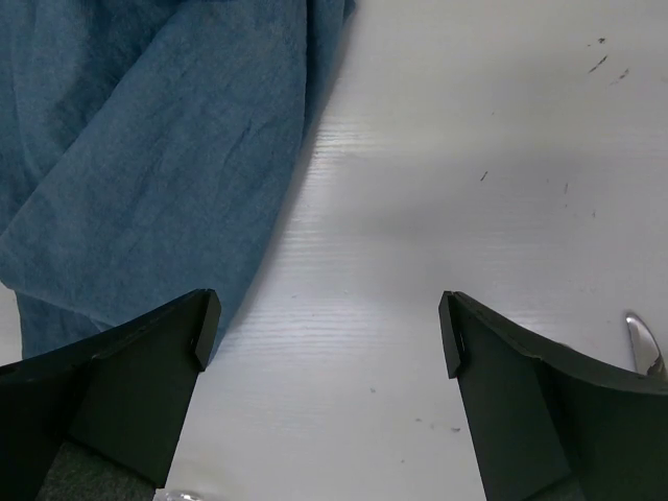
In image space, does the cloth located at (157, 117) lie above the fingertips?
Yes
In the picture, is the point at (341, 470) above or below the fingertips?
Below
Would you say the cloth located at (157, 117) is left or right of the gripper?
Left
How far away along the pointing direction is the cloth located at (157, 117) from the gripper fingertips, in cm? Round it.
10 cm
